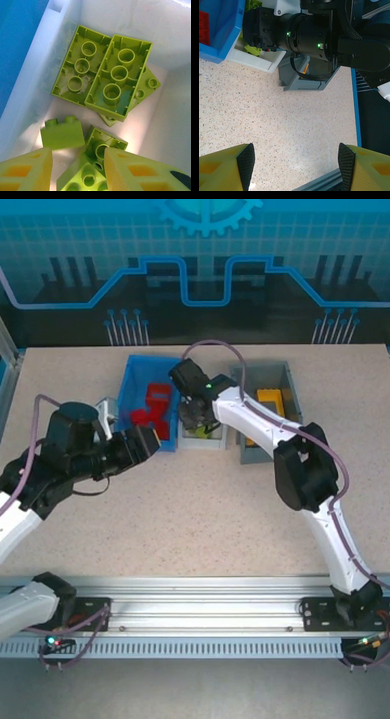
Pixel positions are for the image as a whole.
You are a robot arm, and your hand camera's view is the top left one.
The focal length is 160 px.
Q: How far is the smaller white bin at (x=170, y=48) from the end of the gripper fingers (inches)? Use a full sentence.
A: The smaller white bin at (x=170, y=48) sits 4.5 inches from the gripper's fingertips.
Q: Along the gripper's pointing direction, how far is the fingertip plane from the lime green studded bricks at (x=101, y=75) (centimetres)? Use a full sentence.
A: Along the tool axis, the lime green studded bricks at (x=101, y=75) sits beyond the tool tip by 5.6 centimetres.
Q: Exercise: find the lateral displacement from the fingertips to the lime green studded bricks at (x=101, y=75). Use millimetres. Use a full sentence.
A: Measured sideways from the fingers, the position of the lime green studded bricks at (x=101, y=75) is 20 millimetres to the right.
